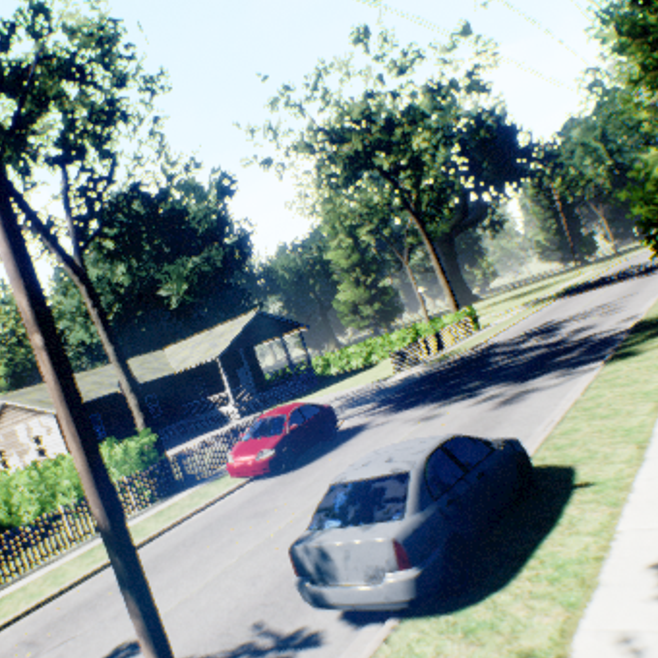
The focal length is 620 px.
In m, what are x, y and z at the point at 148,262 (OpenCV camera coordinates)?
(-18.44, -6.57, 60.99)

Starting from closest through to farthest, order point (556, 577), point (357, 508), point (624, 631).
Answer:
point (624, 631), point (556, 577), point (357, 508)

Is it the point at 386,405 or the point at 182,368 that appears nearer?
the point at 386,405

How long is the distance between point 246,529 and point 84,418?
1017 centimetres

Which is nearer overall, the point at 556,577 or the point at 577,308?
the point at 556,577

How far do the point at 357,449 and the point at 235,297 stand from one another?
44.1m

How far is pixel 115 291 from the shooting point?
57382 mm

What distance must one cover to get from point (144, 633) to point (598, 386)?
579 inches

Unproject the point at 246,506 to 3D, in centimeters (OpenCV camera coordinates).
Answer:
(-218, 460, 1549)

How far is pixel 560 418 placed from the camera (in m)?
14.3

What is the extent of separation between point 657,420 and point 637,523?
179 inches

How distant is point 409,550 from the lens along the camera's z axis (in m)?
6.93

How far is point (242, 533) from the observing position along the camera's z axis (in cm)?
1306

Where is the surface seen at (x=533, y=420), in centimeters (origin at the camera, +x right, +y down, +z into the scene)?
(466, 224, 1532)

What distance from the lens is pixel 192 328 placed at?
6064cm

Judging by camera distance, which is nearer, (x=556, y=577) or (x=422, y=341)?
(x=556, y=577)

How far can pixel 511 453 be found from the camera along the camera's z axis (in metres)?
9.90

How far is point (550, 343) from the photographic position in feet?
91.9

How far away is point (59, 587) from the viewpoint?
501 inches

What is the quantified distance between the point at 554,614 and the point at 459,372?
2194 centimetres

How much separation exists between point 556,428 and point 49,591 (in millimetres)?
11526

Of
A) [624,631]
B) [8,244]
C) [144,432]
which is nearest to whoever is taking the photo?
[8,244]

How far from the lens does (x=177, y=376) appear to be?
43.7 m
